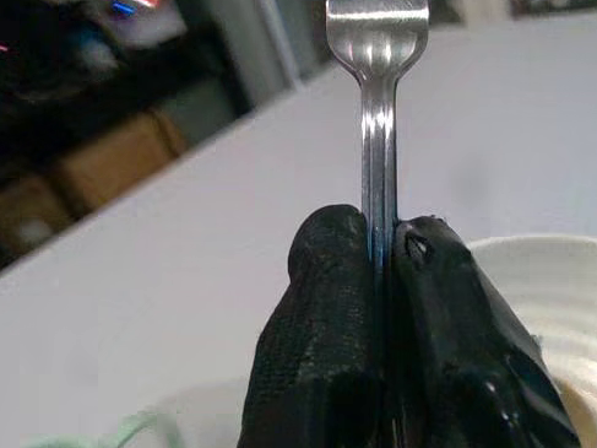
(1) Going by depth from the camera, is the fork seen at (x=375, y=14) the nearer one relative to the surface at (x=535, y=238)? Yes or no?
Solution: Yes.
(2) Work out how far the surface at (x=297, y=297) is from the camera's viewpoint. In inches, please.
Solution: 2.9 in.
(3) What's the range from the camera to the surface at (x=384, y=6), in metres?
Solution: 0.110 m.
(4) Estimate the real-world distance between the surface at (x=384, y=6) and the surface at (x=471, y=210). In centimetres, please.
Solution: 28.6 cm.
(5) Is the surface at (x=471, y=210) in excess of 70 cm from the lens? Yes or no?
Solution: No.
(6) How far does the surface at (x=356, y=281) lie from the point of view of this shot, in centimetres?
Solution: 7.1 cm.
